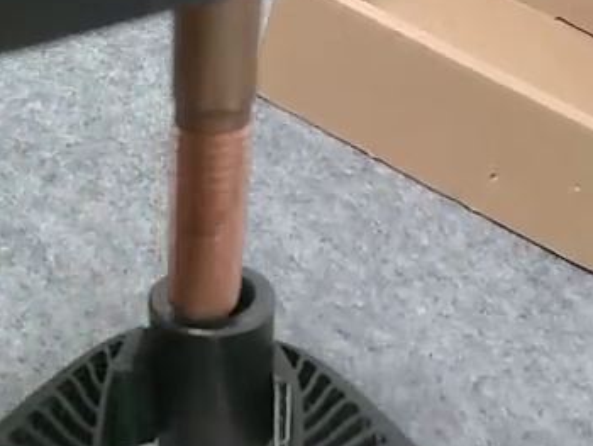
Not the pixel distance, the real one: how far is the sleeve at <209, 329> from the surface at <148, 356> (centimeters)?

1.4 centimeters.

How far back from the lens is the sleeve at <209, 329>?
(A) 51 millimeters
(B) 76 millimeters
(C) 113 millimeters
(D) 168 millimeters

C

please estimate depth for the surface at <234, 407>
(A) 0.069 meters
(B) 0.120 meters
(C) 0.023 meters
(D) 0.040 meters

B

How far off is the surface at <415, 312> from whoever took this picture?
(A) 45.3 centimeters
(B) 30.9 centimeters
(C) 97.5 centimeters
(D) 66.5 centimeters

B

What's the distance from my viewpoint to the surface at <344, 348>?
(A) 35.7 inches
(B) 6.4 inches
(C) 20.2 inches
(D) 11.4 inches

D

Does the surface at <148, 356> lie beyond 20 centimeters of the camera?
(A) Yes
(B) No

B

